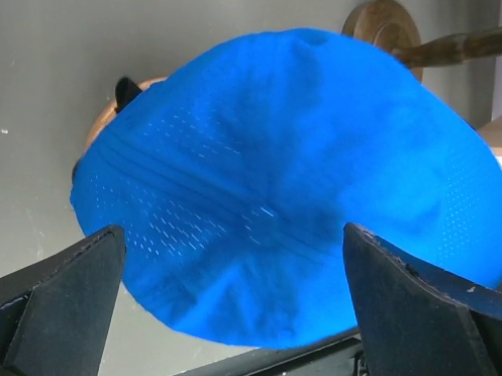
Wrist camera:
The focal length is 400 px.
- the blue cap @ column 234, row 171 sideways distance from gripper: 0.1 centimetres right.
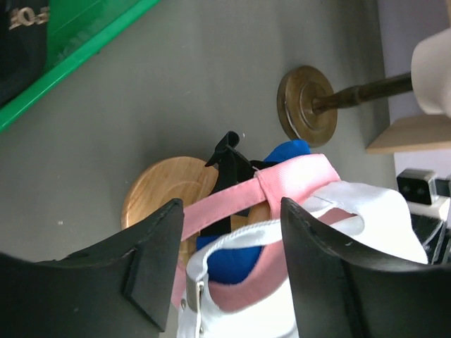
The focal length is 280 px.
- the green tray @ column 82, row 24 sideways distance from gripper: 17.0 centimetres left.
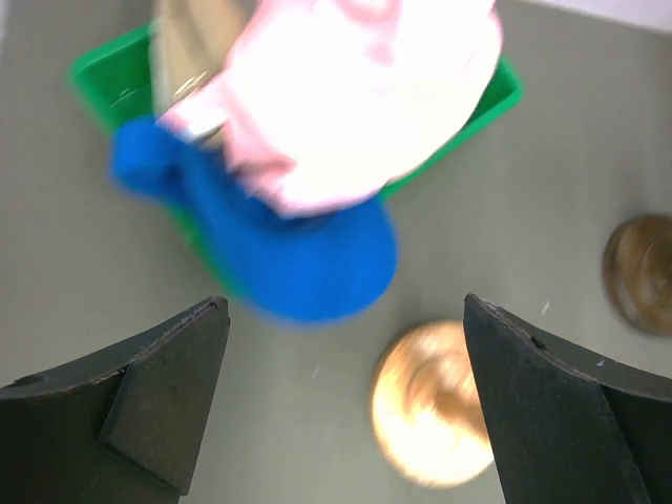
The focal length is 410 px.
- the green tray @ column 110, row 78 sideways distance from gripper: 20.6 centimetres left.
